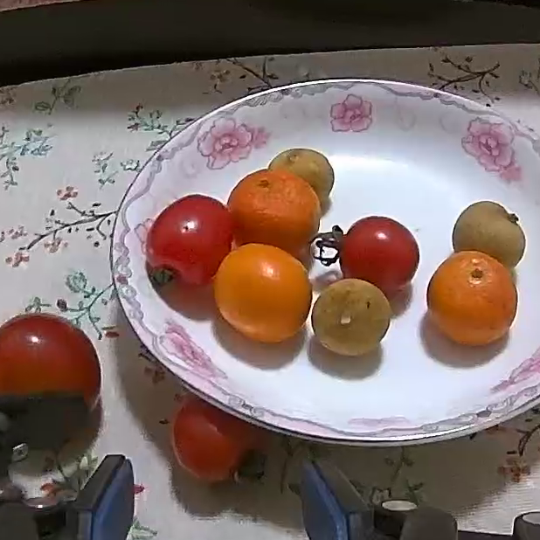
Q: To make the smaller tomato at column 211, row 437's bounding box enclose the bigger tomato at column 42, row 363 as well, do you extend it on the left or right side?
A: left
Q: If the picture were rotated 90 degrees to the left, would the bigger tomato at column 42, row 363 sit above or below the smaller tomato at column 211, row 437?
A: below
